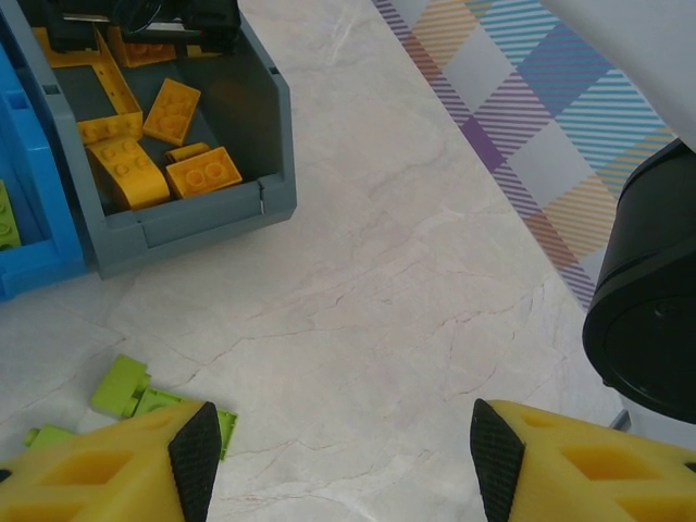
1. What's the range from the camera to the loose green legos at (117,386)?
From the viewpoint of this photo, the loose green legos at (117,386) is 25.4 centimetres away.
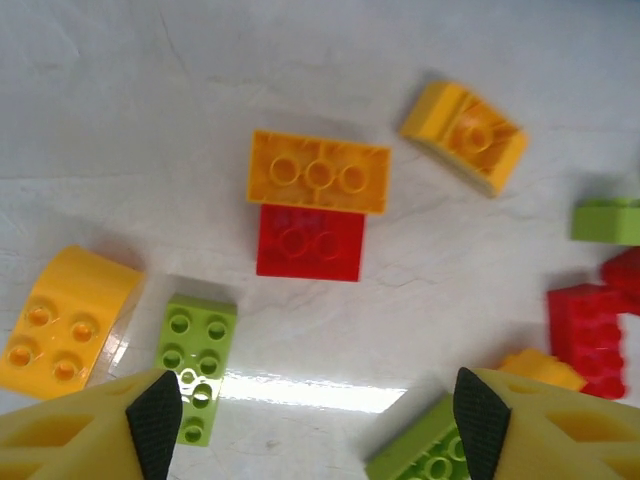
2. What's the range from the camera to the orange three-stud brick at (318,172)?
From the viewpoint of this photo, the orange three-stud brick at (318,172) is 17.8 centimetres away.
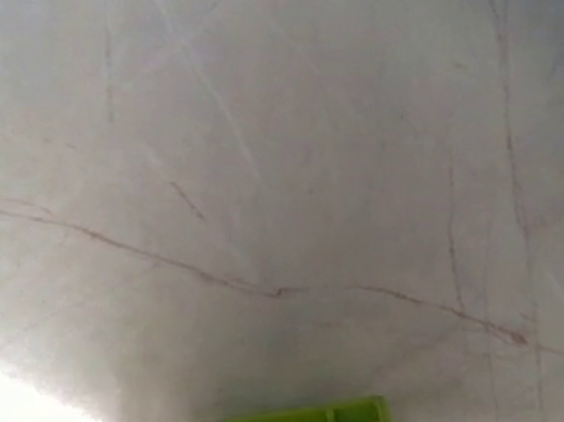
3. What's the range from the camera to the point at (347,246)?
From the viewpoint of this photo, the point at (347,246) is 10.7 centimetres away.
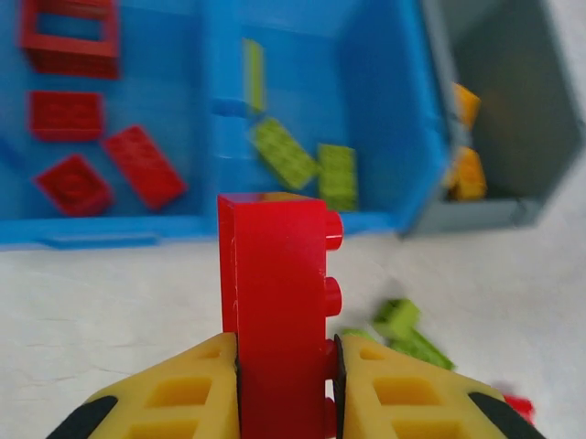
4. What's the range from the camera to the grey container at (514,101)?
From the viewpoint of this photo, the grey container at (514,101) is 36.0 centimetres away.
